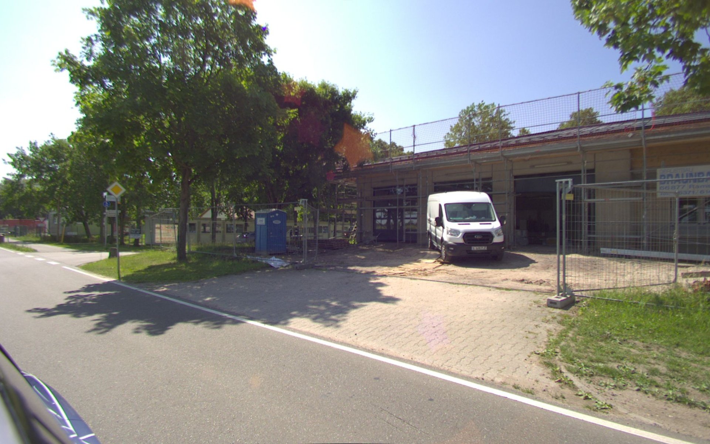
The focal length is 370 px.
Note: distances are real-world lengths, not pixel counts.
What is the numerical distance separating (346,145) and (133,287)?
12.6 meters

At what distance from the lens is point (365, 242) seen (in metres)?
22.7

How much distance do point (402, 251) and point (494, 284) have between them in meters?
10.9

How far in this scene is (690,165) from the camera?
14.7 m

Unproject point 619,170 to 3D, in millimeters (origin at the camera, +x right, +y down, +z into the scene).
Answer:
(11431, -2062, 15627)

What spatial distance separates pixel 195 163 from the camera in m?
12.4

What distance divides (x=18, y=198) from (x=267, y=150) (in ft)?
162

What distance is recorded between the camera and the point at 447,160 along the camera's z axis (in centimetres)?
1821

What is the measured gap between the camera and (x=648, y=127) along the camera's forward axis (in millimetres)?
13639

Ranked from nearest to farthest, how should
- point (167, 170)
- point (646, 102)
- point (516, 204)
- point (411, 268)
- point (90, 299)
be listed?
point (646, 102), point (90, 299), point (411, 268), point (167, 170), point (516, 204)

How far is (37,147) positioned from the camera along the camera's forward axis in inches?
1677

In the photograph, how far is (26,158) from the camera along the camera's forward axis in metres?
43.6

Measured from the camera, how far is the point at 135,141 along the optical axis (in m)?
12.0

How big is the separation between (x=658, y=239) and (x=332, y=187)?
18.3m

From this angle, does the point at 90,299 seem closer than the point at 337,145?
Yes

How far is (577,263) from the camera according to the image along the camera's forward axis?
37.8 ft

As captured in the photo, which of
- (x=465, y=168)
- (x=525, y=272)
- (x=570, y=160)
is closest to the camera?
(x=525, y=272)

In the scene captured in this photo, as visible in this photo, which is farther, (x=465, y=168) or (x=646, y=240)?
(x=465, y=168)

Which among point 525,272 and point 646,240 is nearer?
point 525,272

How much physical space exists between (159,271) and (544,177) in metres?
17.2

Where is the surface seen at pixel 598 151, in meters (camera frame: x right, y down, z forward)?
(10.88, -2.95, 16.09)

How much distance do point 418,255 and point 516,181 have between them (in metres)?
7.52

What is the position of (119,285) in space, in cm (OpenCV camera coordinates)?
(-619, 168, 993)
